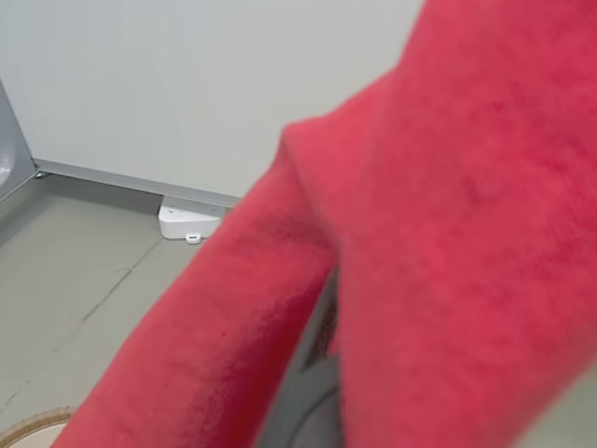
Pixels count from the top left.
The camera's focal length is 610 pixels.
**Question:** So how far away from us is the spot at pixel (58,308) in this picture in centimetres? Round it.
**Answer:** 78cm

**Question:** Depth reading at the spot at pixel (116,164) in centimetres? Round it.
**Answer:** 85cm

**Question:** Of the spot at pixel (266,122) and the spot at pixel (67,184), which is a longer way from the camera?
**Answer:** the spot at pixel (67,184)

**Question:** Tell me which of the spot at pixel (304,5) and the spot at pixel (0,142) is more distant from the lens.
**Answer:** the spot at pixel (0,142)

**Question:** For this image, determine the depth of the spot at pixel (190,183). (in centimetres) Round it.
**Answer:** 82cm

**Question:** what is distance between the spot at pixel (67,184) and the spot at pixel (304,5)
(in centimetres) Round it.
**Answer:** 55cm

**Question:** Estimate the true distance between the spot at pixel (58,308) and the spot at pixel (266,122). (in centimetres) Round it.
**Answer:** 34cm

